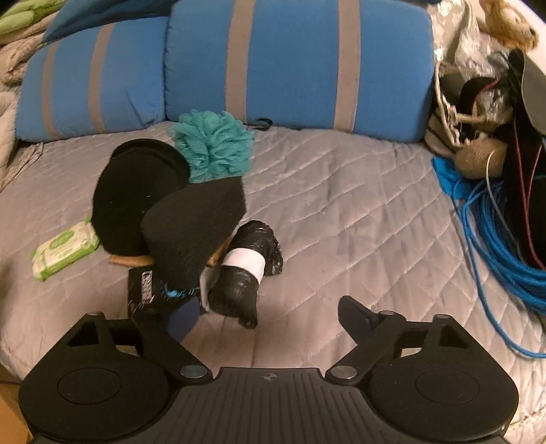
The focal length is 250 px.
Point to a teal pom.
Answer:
[215,147]

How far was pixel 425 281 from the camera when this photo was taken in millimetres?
238

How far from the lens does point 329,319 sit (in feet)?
0.703

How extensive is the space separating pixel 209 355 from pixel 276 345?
0.057m

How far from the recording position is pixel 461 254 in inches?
10.37

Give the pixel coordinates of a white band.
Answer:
(247, 266)

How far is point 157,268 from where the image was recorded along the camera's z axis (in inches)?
8.35

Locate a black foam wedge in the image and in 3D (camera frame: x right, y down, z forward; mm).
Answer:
(195, 232), at (-58, -4, 193)

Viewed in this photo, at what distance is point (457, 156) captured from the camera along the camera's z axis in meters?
0.366

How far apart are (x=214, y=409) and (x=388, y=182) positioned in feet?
1.285

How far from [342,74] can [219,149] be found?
28.8 cm

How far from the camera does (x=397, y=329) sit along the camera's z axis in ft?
0.254

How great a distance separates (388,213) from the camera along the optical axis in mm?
312

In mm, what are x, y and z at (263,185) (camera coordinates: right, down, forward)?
(-8, -75, 363)

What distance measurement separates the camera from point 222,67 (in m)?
0.432

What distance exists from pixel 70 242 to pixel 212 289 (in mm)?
215

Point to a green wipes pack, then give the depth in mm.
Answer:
[63, 248], 245 mm

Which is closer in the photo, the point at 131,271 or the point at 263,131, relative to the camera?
the point at 131,271

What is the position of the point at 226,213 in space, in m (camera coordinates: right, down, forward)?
(-0.039, -0.022, 0.229)

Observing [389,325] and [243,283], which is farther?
[243,283]

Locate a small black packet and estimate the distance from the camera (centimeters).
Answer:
(145,290), 20.1 centimeters

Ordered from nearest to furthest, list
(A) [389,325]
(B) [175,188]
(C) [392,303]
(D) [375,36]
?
(A) [389,325] → (C) [392,303] → (B) [175,188] → (D) [375,36]
